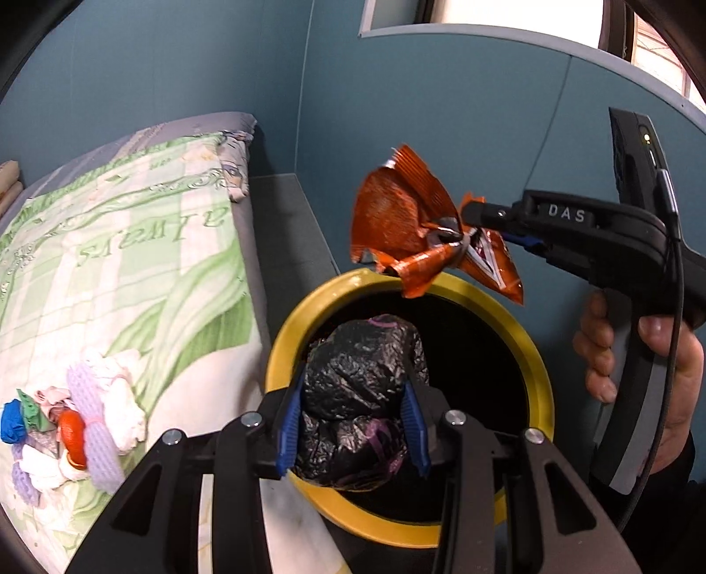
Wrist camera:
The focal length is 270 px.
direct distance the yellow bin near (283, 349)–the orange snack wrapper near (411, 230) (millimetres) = 133
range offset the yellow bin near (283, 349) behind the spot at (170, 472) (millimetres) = 162
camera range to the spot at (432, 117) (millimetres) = 403
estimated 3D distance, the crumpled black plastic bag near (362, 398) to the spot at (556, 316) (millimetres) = 310
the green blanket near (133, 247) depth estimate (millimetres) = 349
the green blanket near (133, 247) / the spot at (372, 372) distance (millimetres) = 477
